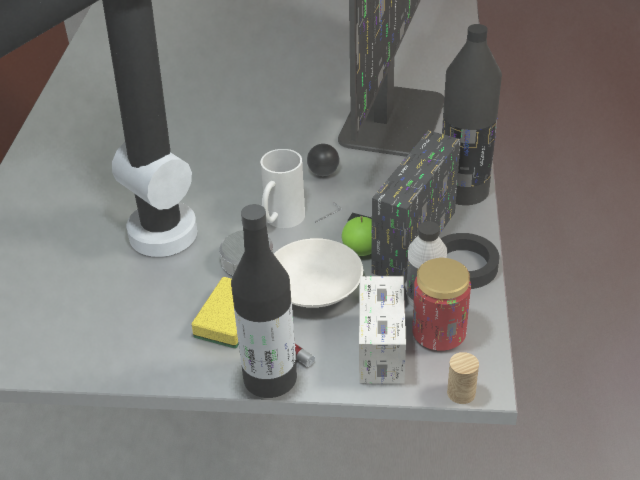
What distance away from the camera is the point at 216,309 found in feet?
4.550

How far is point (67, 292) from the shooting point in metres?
1.468

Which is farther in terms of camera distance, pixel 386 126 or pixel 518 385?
pixel 518 385

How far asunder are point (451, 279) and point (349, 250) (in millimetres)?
229

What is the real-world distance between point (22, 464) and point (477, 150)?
1.500 m

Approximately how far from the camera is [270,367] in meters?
1.253

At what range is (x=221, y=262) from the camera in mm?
1492

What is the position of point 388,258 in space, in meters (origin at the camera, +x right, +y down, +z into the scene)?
(0.105, 0.028, 1.438)

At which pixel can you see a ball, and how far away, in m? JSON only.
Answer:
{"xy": [323, 159], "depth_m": 1.635}

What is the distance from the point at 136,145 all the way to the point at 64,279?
0.257m

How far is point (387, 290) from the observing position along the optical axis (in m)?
1.331

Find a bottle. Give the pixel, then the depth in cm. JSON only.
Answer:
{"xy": [473, 113], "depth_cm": 147.8}

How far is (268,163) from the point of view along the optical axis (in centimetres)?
154.8

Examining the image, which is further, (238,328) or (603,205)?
(603,205)

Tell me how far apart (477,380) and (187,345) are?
422mm

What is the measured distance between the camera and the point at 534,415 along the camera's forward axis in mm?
2436

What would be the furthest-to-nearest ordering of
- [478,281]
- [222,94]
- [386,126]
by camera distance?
[222,94] → [386,126] → [478,281]

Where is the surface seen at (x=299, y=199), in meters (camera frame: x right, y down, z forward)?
(-0.034, -0.067, 1.546)

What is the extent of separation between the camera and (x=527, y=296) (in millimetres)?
2769
